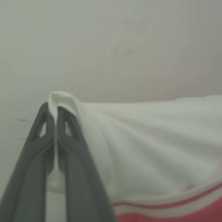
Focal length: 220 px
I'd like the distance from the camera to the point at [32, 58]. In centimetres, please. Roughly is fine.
about 24 centimetres
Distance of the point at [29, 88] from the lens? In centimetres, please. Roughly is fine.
about 26 centimetres
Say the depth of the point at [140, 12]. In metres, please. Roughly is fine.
about 0.24 metres
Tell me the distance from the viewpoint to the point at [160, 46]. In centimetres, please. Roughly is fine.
about 26 centimetres
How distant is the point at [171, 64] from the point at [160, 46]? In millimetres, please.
about 26 millimetres
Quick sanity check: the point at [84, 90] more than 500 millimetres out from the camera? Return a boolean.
false
